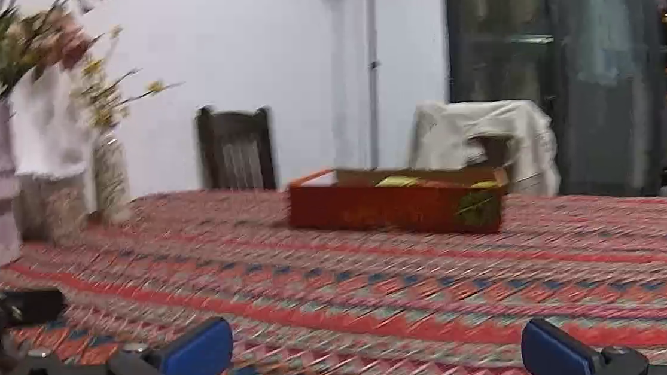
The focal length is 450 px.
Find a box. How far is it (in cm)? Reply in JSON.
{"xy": [335, 198], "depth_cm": 65.3}
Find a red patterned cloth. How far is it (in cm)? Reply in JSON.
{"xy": [365, 337], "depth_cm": 32.8}
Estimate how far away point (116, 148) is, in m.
0.728
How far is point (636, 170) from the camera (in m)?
2.119
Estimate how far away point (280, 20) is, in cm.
163.2
